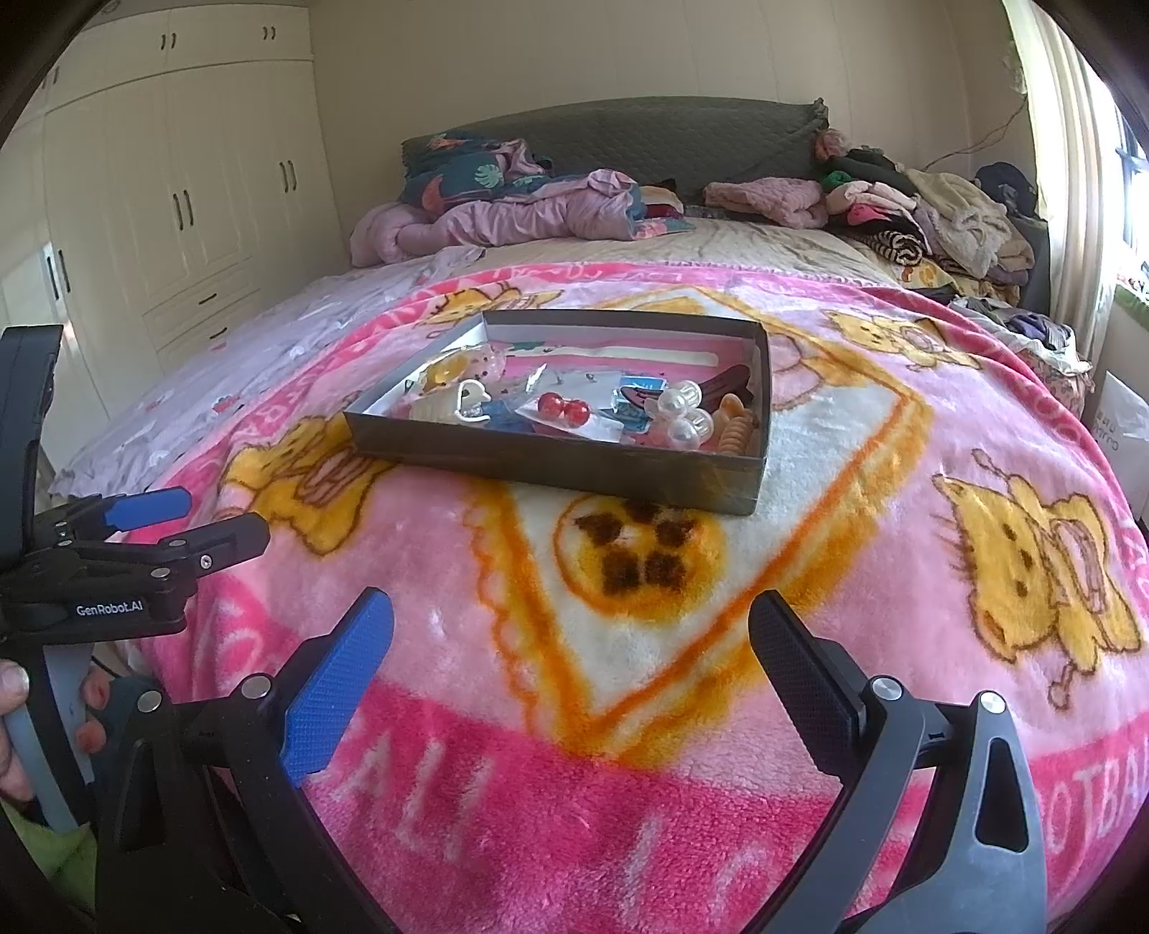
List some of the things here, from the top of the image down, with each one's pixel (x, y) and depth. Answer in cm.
1. gray headboard: [695, 142]; 151.1 cm
2. pile of clothes: [460, 188]; 126.3 cm
3. pile of clothes: [870, 202]; 106.5 cm
4. red bead hair tie: [552, 407]; 27.8 cm
5. blue plastic packet: [635, 420]; 32.0 cm
6. black shallow box: [710, 482]; 22.9 cm

